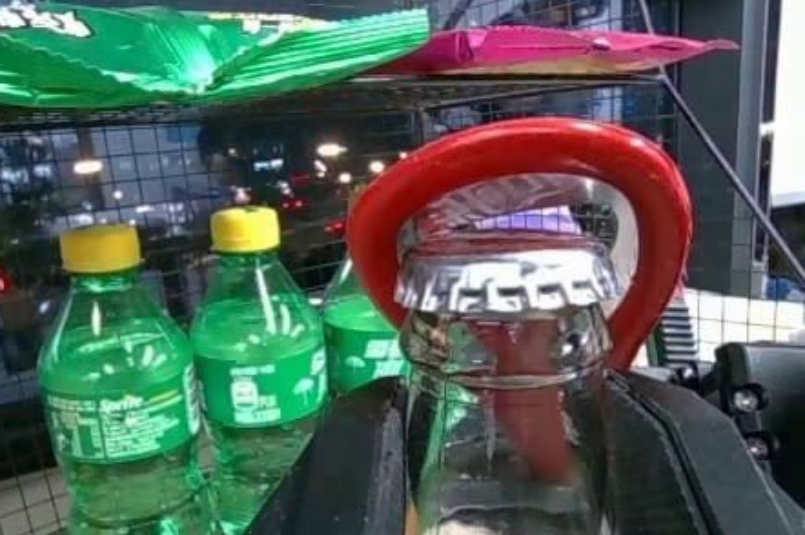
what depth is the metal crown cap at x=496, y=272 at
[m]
Maybe 0.09 m.
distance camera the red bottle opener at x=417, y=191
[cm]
Maybe 9 cm.
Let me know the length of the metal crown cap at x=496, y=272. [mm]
Roughly 28 mm.
